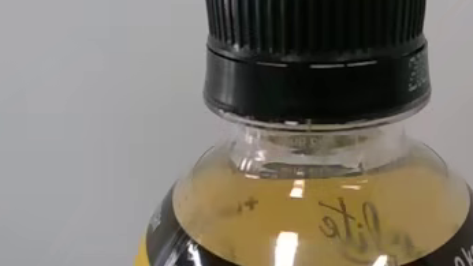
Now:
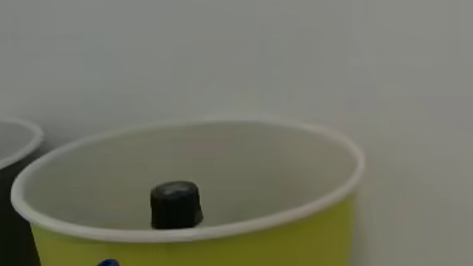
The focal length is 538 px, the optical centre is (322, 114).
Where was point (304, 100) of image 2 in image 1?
out of view
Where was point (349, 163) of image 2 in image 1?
out of view
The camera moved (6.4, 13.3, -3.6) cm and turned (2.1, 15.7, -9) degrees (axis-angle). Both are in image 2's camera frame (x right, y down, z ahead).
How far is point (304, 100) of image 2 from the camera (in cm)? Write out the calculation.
Same point in image 1: out of view, so can't triangulate
Depth ≈ 41.5 cm
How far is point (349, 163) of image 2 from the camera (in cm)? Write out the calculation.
Same point in image 1: out of view, so can't triangulate
Depth ≈ 34.3 cm
